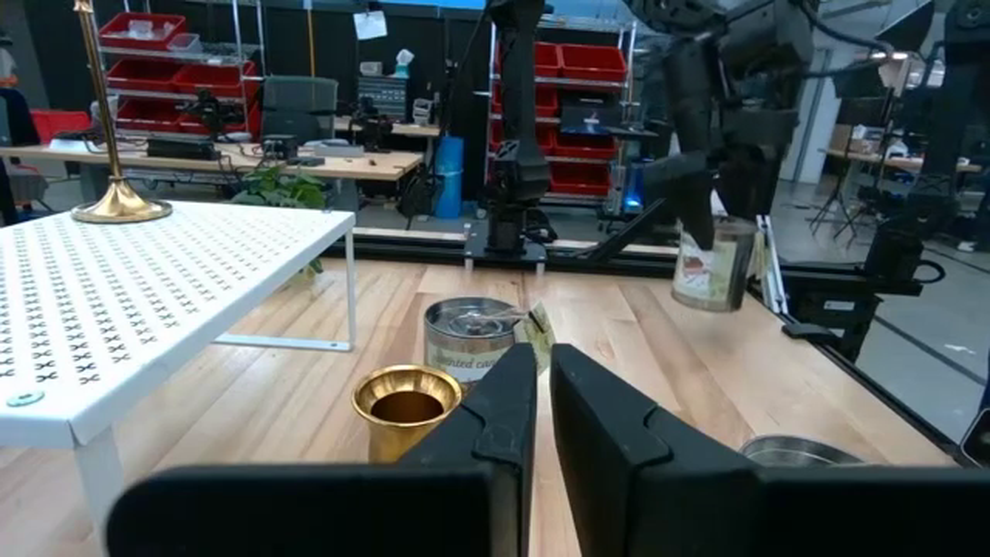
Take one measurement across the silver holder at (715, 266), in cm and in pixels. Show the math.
Real size ≈ 10.9 cm
Edges: (701, 310), (727, 217)
Size in the image = √((727 − 701)² + (310 − 217)²) = 97 px
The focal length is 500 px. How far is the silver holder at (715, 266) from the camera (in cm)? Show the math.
Depth = focal length × real size / size in the image = 500 × 10.9 / 97 = 56.2 cm
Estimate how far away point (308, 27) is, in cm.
435.0
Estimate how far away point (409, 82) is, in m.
4.58
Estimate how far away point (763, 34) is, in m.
0.45
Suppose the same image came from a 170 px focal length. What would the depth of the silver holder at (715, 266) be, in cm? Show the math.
Depth = focal length × real size / size in the image = 170 × 10.9 / 97 = 19.1 cm
